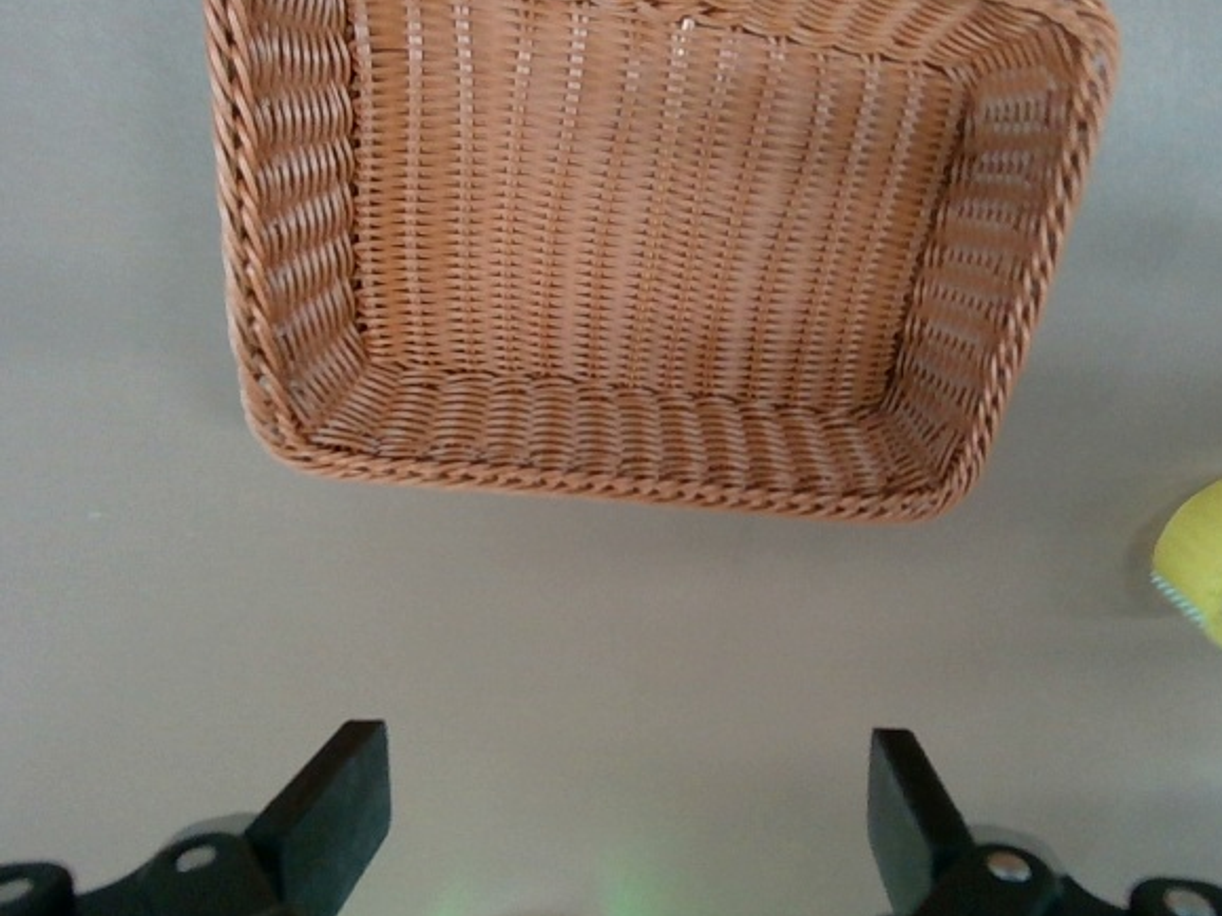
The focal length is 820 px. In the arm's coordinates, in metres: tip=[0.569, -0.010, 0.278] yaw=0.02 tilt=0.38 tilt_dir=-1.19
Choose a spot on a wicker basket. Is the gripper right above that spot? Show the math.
Wicker basket: at (640, 222)
Spot straight below the gripper: (583, 353)
Error right in the picture ~ 0.030 m
Error up in the picture ~ 0.062 m
Picture right, in the arm's axes = (cos(yaw), sin(yaw)) = (cos(0.02), sin(0.02)) = (1.000, 0.020)
Picture up, in the arm's axes = (-sin(yaw), cos(yaw)) = (-0.020, 1.000)
Move = error right * picture right + error up * picture up = 0.030 * (1.000, 0.020) + 0.062 * (-0.020, 1.000) = (0.029, 0.063) m
Goal = tip + move = (0.569, -0.010) + (0.029, 0.063) = (0.598, 0.053) m
Distance to move = sqrt(0.029**2 + 0.063**2) = 0.069 m
Lined up (within 0.02 m)? 0.069 >= 0.02, so no
